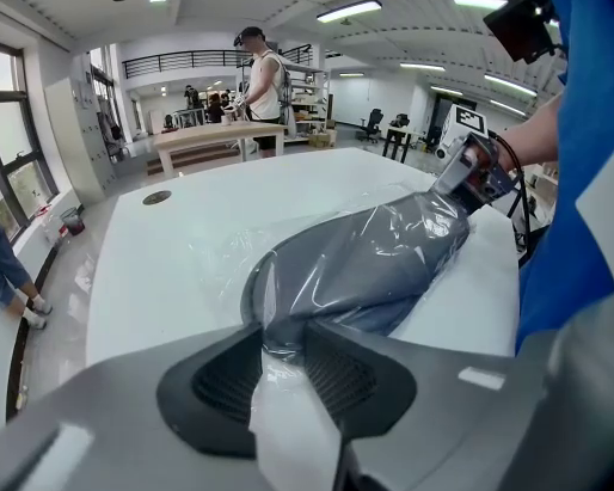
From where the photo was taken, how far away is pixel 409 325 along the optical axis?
0.150 meters

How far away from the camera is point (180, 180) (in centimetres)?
32.0

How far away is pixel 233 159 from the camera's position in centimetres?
302.4

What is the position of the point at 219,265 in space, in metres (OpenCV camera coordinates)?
(-0.091, 0.022, 0.172)

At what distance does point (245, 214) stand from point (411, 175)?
0.510 m

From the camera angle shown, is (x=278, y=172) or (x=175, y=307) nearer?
(x=175, y=307)

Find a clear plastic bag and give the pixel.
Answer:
(216, 249)

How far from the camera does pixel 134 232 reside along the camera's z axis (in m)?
0.188

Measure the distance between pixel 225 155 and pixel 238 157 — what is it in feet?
1.017

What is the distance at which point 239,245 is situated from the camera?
198 mm

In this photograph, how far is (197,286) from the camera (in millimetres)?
149

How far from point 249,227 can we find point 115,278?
0.572ft

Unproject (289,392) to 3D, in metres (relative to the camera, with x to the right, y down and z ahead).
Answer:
(-0.008, 0.095, 0.098)

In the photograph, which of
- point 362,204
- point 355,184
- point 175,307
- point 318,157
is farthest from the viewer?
point 318,157

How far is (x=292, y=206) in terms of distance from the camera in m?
0.278

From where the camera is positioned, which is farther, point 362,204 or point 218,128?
point 218,128

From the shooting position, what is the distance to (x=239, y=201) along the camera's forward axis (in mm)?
274

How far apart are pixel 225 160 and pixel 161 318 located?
11.745 ft
